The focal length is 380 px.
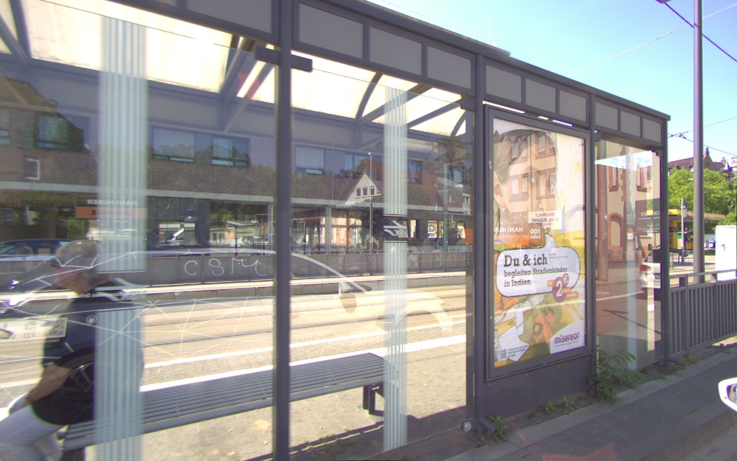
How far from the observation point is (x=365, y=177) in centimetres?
2590

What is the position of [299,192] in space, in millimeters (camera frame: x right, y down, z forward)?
(-4460, -2419, 23511)

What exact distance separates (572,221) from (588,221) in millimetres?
213

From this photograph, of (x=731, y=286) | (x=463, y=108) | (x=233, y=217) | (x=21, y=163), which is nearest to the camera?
(x=21, y=163)

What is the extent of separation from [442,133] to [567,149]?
1.90 meters

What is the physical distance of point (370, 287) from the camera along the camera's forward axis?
11982mm

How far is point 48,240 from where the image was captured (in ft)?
6.04

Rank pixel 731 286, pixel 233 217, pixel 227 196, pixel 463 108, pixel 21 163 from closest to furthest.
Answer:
pixel 21 163 → pixel 463 108 → pixel 731 286 → pixel 227 196 → pixel 233 217

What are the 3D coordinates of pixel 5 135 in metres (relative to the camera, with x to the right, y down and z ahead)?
(-1.34, -0.35, 1.39)

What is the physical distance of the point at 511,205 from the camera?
280 cm

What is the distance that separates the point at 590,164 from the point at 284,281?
8.99 metres

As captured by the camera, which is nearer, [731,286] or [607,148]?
[607,148]

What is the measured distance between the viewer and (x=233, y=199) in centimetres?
2352

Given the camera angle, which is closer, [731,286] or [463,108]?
[463,108]

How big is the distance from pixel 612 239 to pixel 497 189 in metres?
1.72

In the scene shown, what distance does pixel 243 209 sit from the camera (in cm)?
2384

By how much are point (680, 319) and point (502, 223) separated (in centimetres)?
313

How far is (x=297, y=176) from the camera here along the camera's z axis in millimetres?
23424

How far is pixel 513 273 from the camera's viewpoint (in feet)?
9.26

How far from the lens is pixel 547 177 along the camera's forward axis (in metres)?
3.00

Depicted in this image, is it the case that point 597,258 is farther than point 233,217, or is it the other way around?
point 233,217

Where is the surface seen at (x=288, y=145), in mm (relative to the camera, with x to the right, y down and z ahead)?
(-440, -449, 2008)

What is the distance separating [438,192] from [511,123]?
2673 cm
